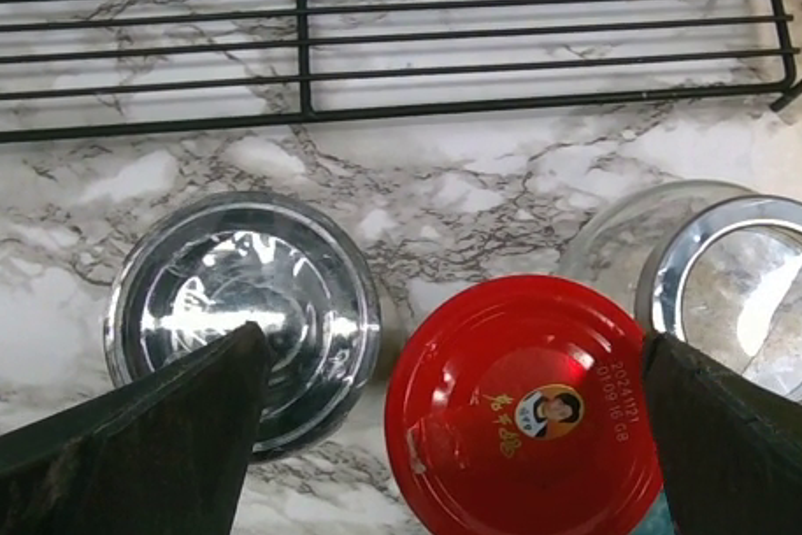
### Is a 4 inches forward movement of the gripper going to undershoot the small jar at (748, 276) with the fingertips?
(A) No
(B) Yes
A

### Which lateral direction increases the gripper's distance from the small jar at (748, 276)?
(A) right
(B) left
B

